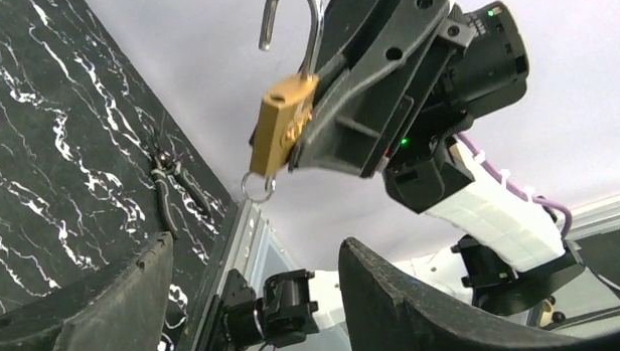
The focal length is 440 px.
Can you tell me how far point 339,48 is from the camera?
0.21 meters

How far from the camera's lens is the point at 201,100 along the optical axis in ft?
2.41

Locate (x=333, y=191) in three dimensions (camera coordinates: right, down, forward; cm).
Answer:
(4.3, 3.1, 83.6)

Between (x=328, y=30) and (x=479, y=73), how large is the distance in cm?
13.7

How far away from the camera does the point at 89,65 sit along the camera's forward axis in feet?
1.88

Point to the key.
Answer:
[257,186]

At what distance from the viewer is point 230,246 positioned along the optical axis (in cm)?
72.4

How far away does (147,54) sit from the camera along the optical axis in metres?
0.69

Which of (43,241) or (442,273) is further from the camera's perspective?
(442,273)

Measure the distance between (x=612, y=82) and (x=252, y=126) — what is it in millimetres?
548

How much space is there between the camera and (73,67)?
54.4cm

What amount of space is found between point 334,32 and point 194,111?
1.872 ft

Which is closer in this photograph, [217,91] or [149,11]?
[149,11]

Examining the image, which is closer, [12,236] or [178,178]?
[12,236]

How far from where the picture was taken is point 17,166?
1.342 feet

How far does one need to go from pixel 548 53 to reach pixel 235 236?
0.55 metres

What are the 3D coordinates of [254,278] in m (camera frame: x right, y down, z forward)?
(-0.099, 0.180, 0.753)

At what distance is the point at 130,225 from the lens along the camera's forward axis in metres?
0.53
